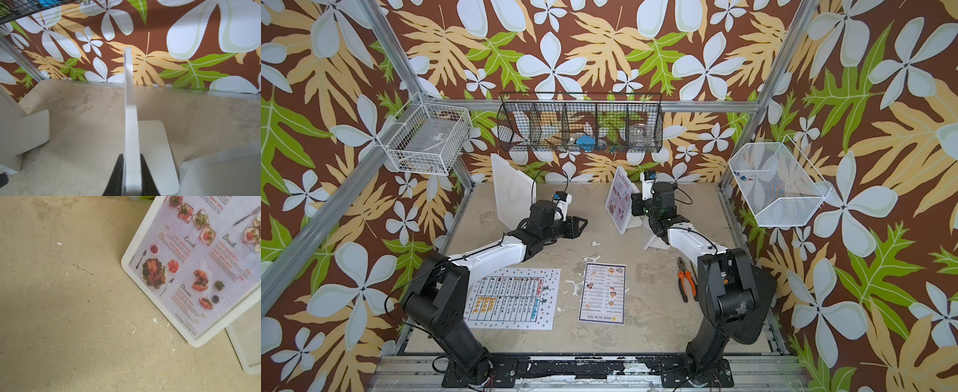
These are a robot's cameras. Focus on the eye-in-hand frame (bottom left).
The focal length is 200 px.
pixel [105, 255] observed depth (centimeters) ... 32
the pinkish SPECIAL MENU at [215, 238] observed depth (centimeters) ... 22
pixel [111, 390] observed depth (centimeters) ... 22
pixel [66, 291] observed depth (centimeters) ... 27
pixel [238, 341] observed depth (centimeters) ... 30
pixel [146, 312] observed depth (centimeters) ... 29
